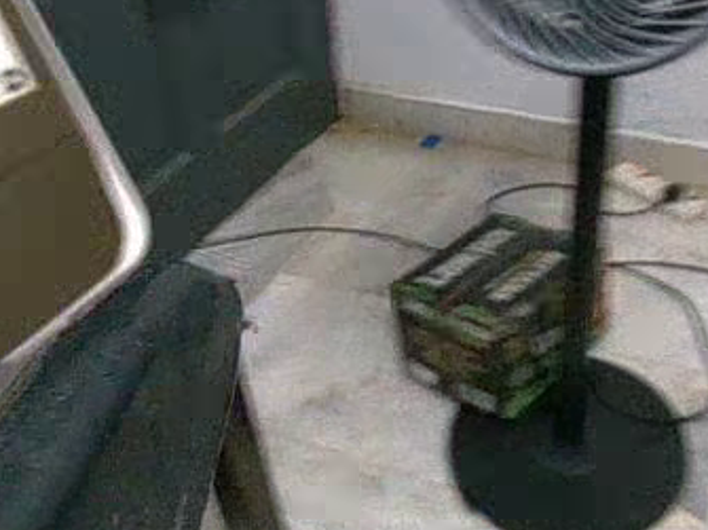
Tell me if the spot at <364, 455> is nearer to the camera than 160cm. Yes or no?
Yes

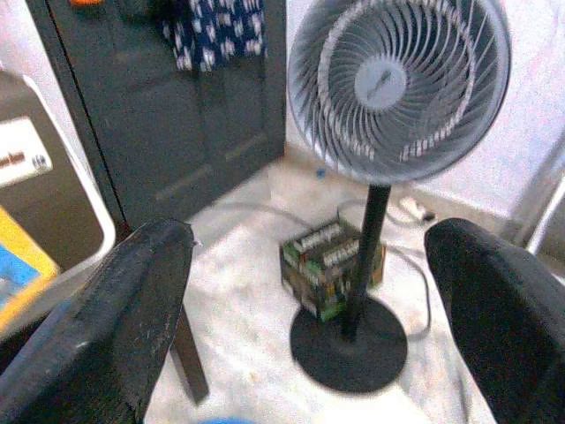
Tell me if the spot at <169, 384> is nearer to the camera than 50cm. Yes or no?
No

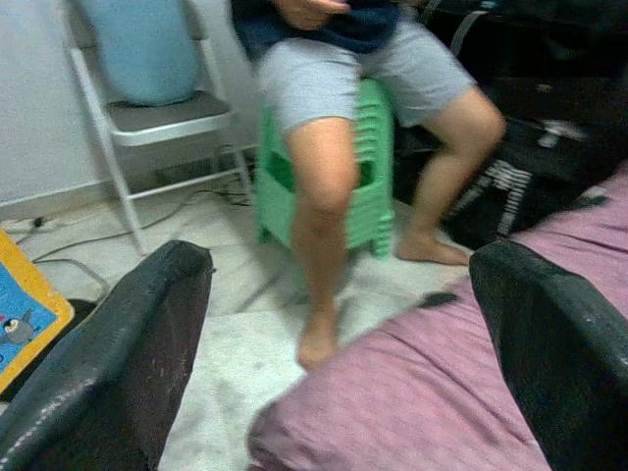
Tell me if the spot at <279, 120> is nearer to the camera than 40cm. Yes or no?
No

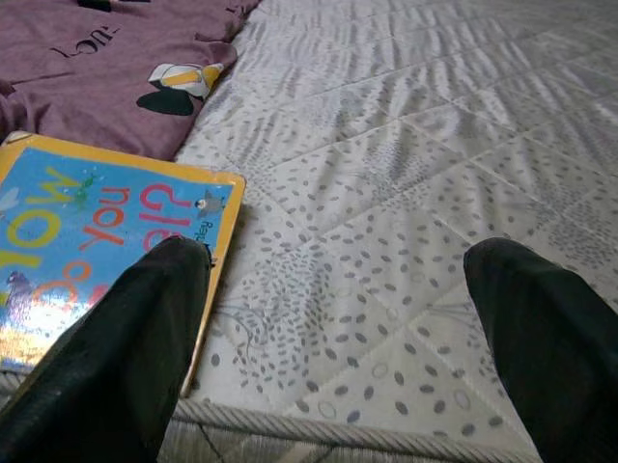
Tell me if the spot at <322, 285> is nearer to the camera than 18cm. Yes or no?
No

